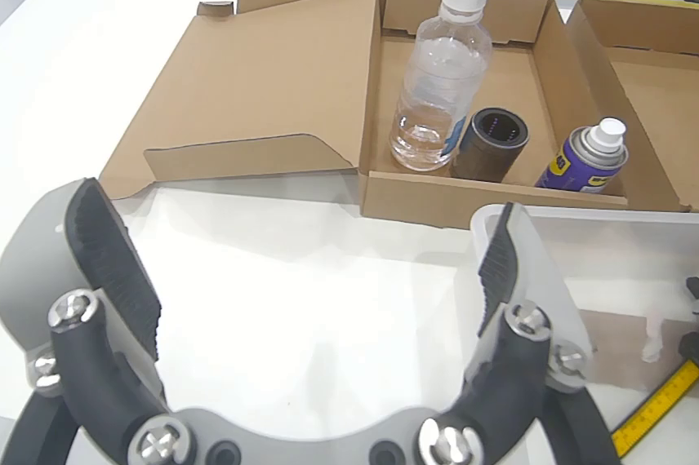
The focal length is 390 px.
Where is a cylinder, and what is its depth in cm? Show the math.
Pixel: (496, 135)
Endpoints: (463, 134), (515, 160)
Span in the image = sqrt((515 - 463)^2 + (160 - 134)^2) = 58 px
Real span: about 4.8 cm
Distance = focal length * real span / span in the image = 390 * 4.8 / 58 = 32.3 cm
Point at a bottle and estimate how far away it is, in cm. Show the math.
Pixel: (445, 73)
Endpoints: (408, 63), (480, 83)
Span in the image = sqrt((480 - 408)^2 + (83 - 63)^2) = 75 px
Real span: about 5.9 cm
Distance = focal length * real span / span in the image = 390 * 5.9 / 75 = 30.7 cm
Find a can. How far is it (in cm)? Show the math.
Pixel: (579, 168)
Endpoints: (560, 152), (606, 182)
Span in the image = sqrt((606 - 560)^2 + (182 - 152)^2) = 55 px
Real span: about 4.0 cm
Distance = focal length * real span / span in the image = 390 * 4.0 / 55 = 28.4 cm
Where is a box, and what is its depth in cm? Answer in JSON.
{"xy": [285, 85], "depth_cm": 42.0}
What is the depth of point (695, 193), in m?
0.375
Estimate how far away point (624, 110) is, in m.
0.372
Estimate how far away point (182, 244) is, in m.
0.360
